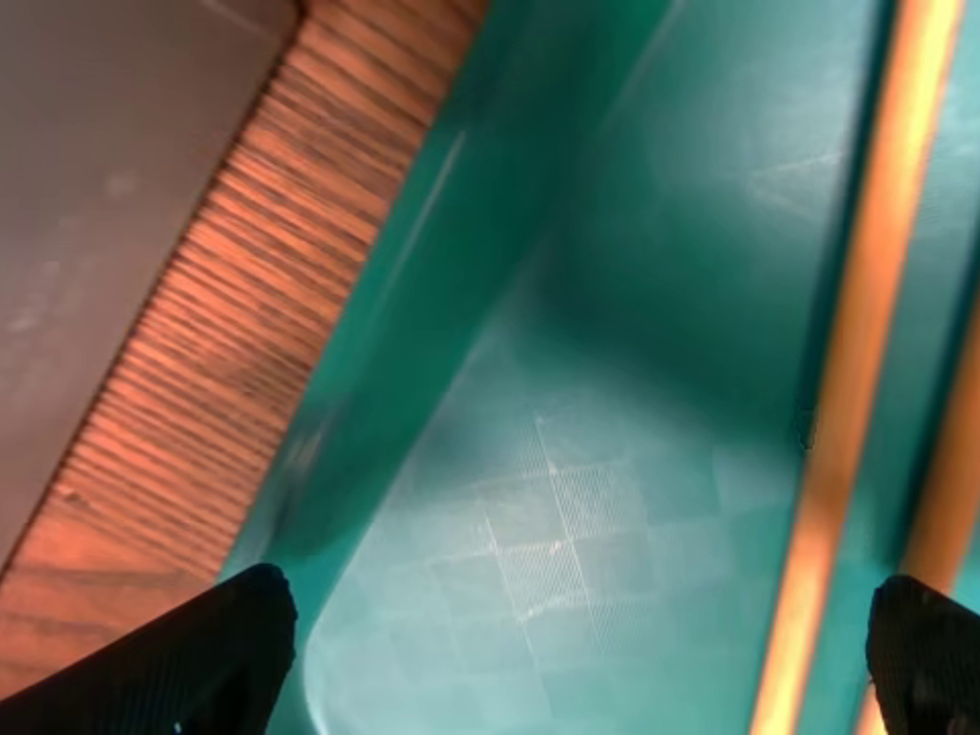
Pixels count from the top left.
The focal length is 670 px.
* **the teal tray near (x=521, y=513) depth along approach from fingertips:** 1.6 centimetres.
